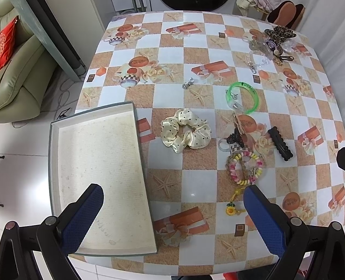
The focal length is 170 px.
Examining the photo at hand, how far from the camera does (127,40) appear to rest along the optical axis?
423mm

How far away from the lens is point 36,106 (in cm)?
79.2

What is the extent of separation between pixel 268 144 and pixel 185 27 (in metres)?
0.407

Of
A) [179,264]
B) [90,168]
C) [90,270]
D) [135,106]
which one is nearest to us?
[179,264]

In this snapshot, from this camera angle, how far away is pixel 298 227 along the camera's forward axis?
59mm

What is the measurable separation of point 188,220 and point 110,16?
118.5 centimetres

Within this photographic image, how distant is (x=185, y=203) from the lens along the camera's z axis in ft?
0.966

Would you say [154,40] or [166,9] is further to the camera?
[166,9]

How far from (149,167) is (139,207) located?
8.0cm

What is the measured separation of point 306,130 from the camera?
0.323 m

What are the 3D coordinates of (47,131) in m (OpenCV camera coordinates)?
(-0.908, -0.060, 0.967)

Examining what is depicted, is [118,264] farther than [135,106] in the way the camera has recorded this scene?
No

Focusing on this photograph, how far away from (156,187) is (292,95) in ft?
1.352

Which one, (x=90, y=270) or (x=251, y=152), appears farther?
(x=90, y=270)

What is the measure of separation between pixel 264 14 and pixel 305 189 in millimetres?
1037

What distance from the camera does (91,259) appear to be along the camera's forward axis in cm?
25.7

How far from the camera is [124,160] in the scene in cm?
31.8

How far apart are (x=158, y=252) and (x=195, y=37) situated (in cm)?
53.6

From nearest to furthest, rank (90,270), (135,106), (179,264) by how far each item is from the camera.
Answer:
(179,264)
(135,106)
(90,270)

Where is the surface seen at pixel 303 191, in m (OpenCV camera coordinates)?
(0.298, 0.117, 0.283)

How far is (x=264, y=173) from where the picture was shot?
0.302 meters

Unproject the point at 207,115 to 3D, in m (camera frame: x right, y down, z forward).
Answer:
(0.075, -0.052, 0.343)

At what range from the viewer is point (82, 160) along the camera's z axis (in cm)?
31.9
